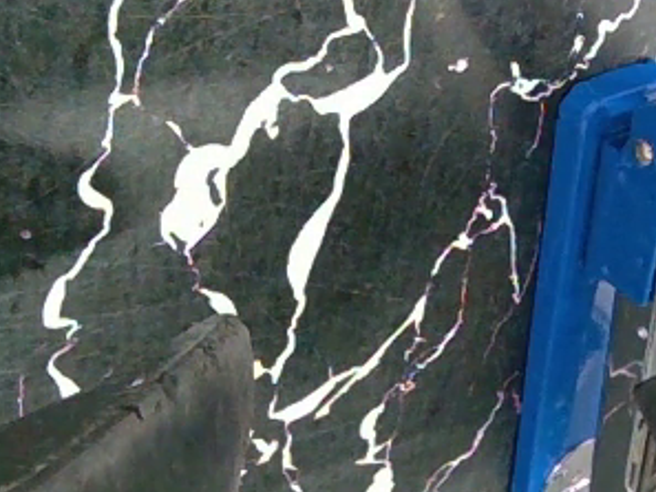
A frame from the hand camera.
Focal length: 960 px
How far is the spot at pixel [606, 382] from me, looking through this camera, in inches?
9.5
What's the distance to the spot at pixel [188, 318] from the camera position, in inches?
7.4
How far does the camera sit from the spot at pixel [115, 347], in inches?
7.2
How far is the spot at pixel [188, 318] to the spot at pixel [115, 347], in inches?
0.5
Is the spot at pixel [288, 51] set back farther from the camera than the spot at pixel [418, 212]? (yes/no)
no
